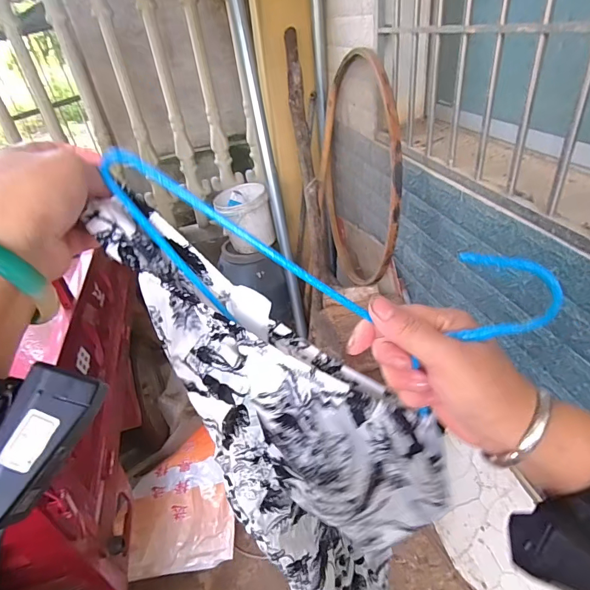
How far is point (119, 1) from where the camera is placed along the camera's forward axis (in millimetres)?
2086

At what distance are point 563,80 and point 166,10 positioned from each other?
6.931 feet

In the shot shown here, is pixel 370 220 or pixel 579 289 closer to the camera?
pixel 579 289

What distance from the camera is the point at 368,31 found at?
1.31 m

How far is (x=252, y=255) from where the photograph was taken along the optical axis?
1878 millimetres

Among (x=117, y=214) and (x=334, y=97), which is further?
(x=334, y=97)

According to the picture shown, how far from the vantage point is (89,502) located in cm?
85.0

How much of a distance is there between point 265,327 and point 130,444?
136.1cm

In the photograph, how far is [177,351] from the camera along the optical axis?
32.2cm

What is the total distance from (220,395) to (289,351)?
0.08 meters

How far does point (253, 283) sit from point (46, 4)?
4.416ft

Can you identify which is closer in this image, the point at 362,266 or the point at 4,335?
the point at 4,335

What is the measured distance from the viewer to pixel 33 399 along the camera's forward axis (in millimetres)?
178

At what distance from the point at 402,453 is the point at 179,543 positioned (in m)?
1.23

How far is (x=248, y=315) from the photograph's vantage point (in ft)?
1.01

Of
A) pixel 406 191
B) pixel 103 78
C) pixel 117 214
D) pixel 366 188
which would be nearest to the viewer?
pixel 117 214

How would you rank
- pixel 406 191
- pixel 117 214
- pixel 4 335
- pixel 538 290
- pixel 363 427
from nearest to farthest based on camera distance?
pixel 4 335
pixel 117 214
pixel 363 427
pixel 538 290
pixel 406 191

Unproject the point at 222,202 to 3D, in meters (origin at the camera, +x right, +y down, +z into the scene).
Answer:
(-0.331, -0.423, 1.804)

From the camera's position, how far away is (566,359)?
2.659ft

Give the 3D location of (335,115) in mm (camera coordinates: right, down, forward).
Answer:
(178, -783, 1728)

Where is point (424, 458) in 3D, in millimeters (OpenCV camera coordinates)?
(107, 135, 327)

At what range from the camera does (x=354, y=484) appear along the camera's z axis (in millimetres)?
359

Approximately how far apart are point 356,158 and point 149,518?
1562 millimetres
